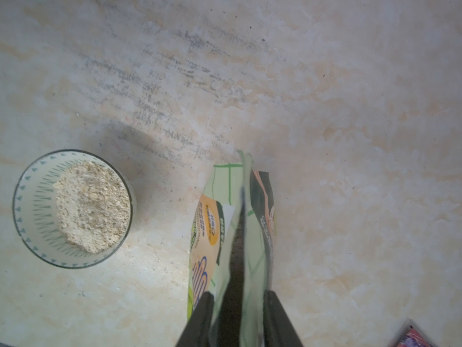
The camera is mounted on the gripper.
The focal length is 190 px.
Q: Still short of the breakfast bowl at (x=32, y=210) after the jaws advance 0.07 m straight ahead? Answer yes or no.
A: Yes
Q: Could you work out how far sideways the hand needs to shift to line up with the breakfast bowl at (x=32, y=210), in meters? Round it. Just the number. Use signs: + is right.
A: -0.22
